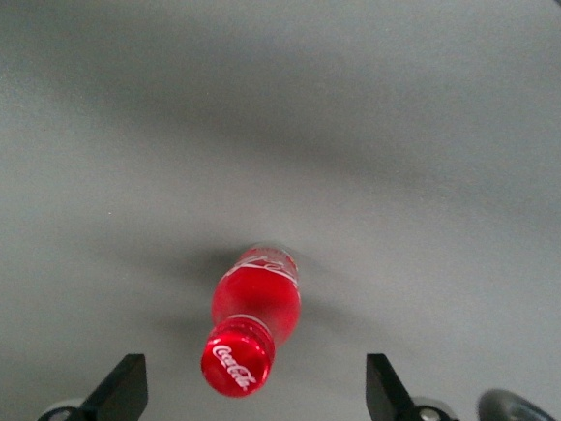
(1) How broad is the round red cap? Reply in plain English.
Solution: Looks like 2.5cm.
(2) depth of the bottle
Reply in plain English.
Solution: It's about 17.8cm away.
